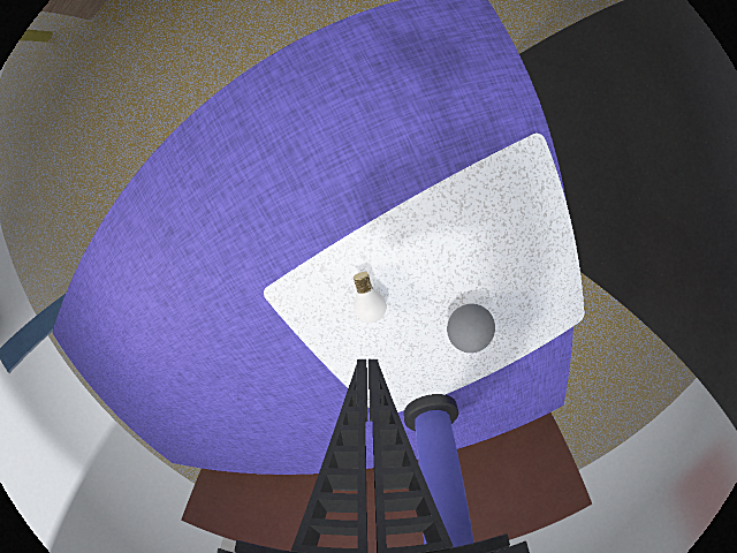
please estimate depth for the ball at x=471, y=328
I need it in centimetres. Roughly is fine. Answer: Its depth is about 25 centimetres.
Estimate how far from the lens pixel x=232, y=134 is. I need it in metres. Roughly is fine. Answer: 0.22 metres or so.
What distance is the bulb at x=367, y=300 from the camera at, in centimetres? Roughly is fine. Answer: The depth is 27 centimetres.
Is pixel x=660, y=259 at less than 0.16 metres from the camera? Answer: nope
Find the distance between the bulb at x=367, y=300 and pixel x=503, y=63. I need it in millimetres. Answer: 291 millimetres
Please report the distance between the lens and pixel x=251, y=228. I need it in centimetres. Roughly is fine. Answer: 27 centimetres from the camera.
